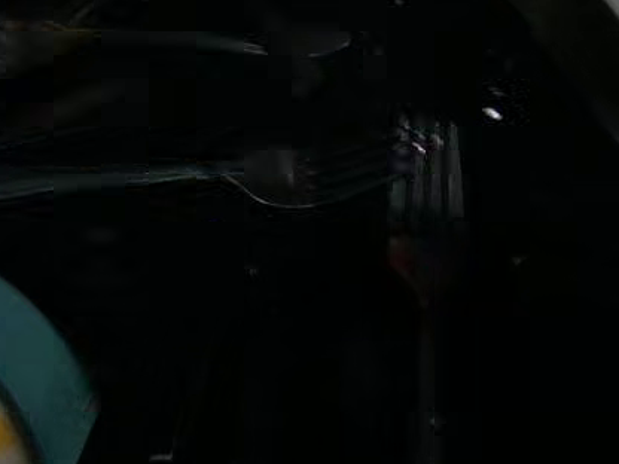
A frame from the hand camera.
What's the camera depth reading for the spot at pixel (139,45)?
approx. 245 mm

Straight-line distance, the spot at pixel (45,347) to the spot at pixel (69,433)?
approx. 21 mm

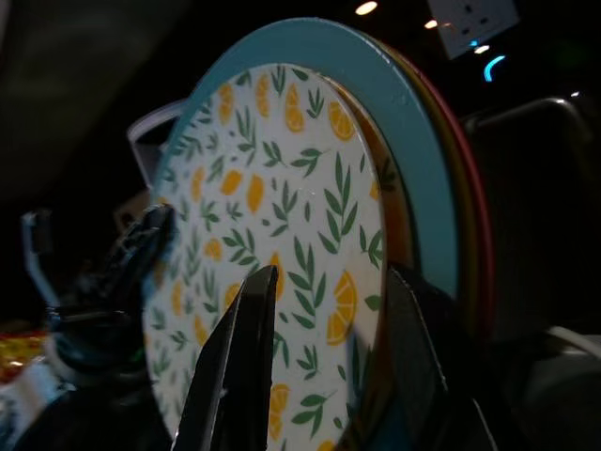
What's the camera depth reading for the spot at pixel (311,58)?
approx. 161 mm

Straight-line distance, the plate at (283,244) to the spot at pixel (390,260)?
approx. 56 mm

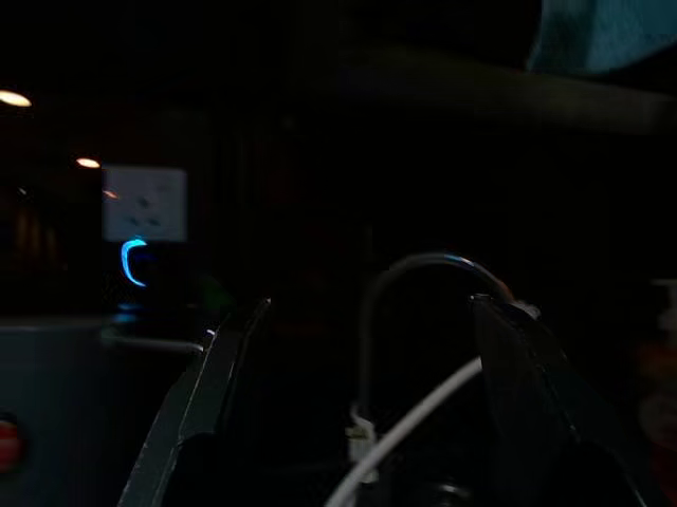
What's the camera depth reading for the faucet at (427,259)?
approx. 448 mm

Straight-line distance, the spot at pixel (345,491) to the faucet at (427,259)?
approx. 229 mm

